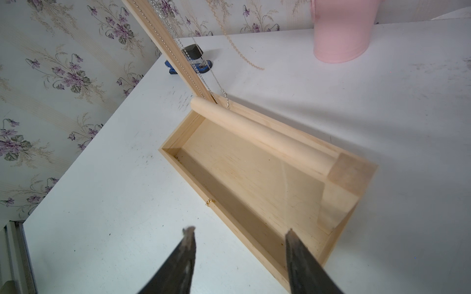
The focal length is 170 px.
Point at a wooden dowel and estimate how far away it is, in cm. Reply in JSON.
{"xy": [313, 161], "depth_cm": 9.0}
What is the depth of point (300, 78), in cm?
31.8
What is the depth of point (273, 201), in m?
0.230
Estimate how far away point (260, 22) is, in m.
0.445
